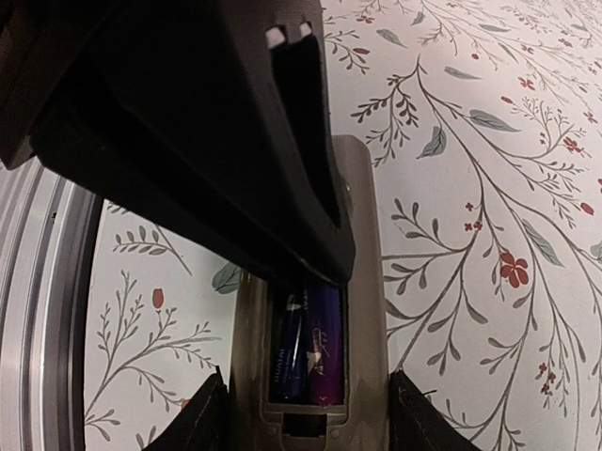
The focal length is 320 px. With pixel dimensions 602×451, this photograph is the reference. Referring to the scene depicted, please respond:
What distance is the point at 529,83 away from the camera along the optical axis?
17.1cm

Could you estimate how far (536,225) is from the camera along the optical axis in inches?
4.74

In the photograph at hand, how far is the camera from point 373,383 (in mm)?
82

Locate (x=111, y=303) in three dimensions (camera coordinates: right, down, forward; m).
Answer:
(-0.083, 0.035, 0.120)

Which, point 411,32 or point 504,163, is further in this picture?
point 411,32

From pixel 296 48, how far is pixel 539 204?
13.1cm

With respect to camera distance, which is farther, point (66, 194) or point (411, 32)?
point (411, 32)

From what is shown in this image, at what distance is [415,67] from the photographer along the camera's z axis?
7.11 inches

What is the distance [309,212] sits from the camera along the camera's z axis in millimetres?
64

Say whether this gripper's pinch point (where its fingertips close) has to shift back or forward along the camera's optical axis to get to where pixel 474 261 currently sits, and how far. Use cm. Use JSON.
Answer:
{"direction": "forward", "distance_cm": 2.2}

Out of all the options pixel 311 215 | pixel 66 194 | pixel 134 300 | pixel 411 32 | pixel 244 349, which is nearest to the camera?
pixel 311 215

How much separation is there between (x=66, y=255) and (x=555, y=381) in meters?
0.234

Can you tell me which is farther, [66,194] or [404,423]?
[66,194]

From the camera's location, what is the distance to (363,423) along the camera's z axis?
7.6 cm

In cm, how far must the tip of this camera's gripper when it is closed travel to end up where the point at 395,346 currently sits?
3.4

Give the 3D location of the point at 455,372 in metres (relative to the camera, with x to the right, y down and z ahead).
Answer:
(0.054, 0.053, 0.096)

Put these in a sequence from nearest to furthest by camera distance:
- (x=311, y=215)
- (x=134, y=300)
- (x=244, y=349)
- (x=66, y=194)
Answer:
(x=311, y=215), (x=244, y=349), (x=134, y=300), (x=66, y=194)

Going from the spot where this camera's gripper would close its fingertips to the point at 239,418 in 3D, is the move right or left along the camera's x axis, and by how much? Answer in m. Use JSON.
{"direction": "left", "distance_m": 0.020}

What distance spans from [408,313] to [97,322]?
128mm

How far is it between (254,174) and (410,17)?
0.254 meters

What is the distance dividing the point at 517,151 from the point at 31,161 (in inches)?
12.45

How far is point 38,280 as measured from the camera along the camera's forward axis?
0.419 feet

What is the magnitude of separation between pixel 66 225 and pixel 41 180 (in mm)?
55

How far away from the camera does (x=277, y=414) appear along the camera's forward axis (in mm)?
79

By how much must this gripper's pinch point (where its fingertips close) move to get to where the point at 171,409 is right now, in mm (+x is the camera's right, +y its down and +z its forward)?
(-49, 16, 4)

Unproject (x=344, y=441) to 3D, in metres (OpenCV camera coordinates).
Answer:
(0.012, 0.060, 0.074)

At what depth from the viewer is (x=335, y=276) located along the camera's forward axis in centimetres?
8.3
